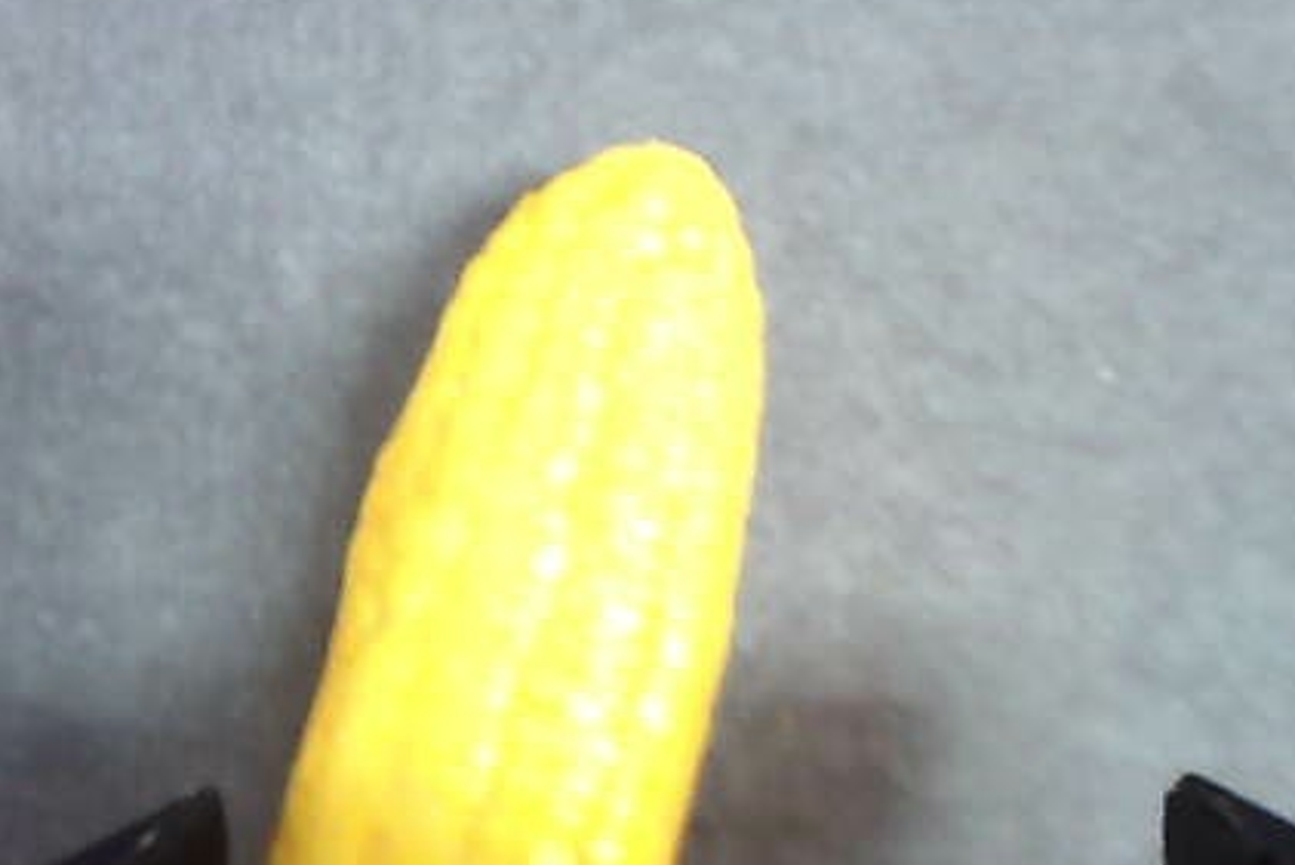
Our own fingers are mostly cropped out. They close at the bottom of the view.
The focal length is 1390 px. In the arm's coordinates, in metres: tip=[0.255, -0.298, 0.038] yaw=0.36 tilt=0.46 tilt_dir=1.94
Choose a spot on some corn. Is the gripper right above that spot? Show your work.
Corn: at (527, 764)
Spot straight below the gripper: (698, 828)
Gap right in the picture ~ -0.016 m
Gap up in the picture ~ 0.007 m
Picture right, in the arm's axes = (cos(yaw), sin(yaw)) = (cos(0.36), sin(0.36)) = (0.936, 0.352)
Picture up, in the arm's axes = (-sin(yaw), cos(yaw)) = (-0.352, 0.936)
Move = gap right * picture right + gap up * picture up = -0.016 * (0.936, 0.352) + 0.007 * (-0.352, 0.936) = (-0.017, 0.001) m
Goal = tip + move = (0.255, -0.298) + (-0.017, 0.001) = (0.238, -0.297) m
Length of the move = sqrt((-0.017)**2 + 0.001**2) = 0.017 m
Lined up (within 0.02 m)? 0.017 < 0.02, so yes
